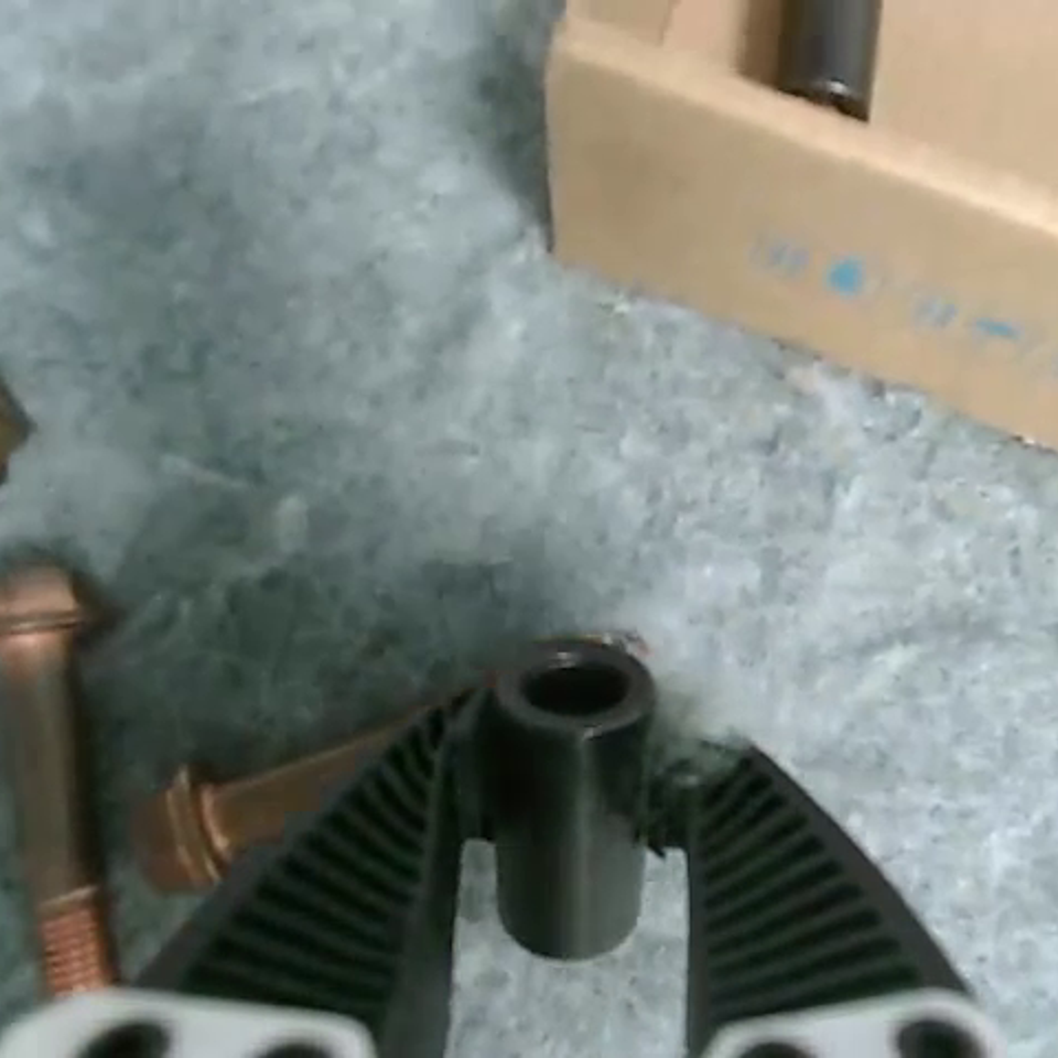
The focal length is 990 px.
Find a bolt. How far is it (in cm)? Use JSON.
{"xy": [25, 616], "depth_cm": 13.8}
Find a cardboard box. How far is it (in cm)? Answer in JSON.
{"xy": [1054, 241], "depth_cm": 12.0}
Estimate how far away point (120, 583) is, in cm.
15.3
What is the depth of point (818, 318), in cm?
15.5
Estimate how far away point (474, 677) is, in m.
0.151
